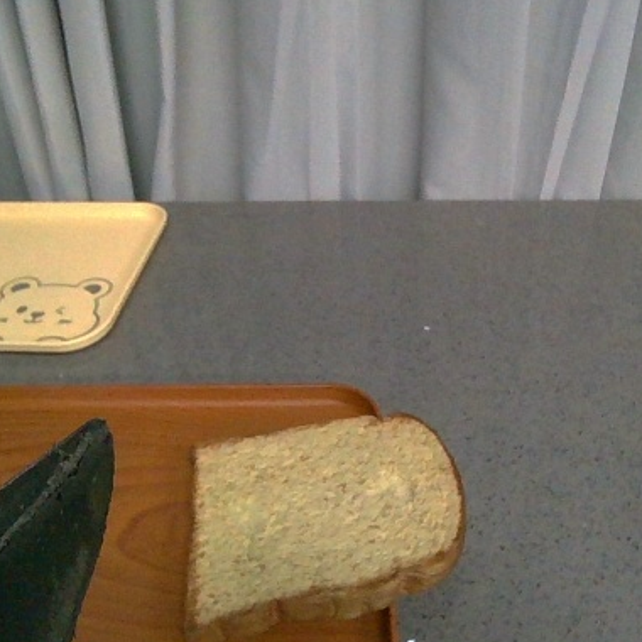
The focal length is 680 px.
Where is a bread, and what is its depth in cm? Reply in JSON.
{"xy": [326, 519], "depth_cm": 34.5}
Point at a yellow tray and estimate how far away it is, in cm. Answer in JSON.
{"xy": [19, 277], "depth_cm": 58.6}
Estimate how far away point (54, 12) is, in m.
0.604
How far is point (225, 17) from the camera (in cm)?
61.1
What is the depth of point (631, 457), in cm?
41.1
